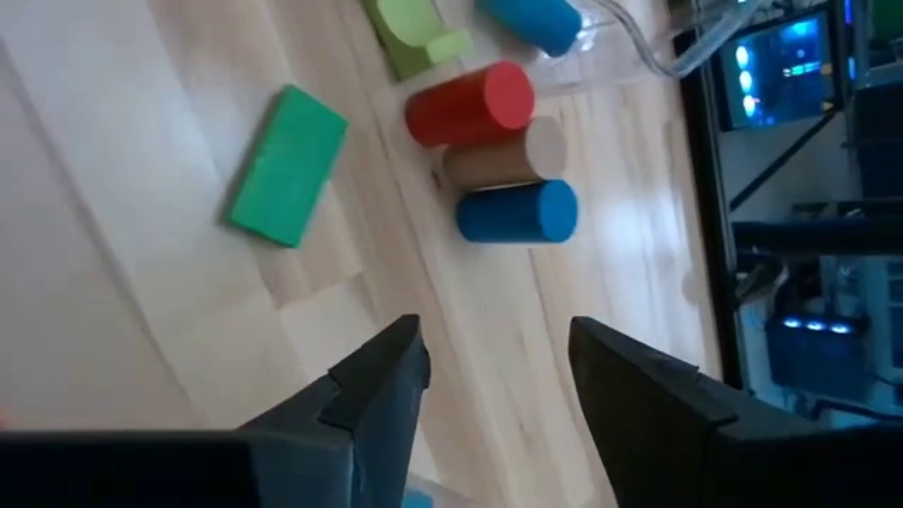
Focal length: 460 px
how far up or down should you move the gripper, in its own frame, to line up on the block at (x=302, y=138)? (Unit: centimeters)
up 3.5 cm
I want to know the distance between the gripper fingertips and the blue cylinder at (x=525, y=213). (Unit: centimeters)
11.8 cm
I want to know how far the block at (x=302, y=138) is from the camera. (Unit: centimeters)
18.7 cm
how far left or right do the fingers have to go to be in line with the block at (x=302, y=138)
(Unit: centimeters)
left 7.5 cm
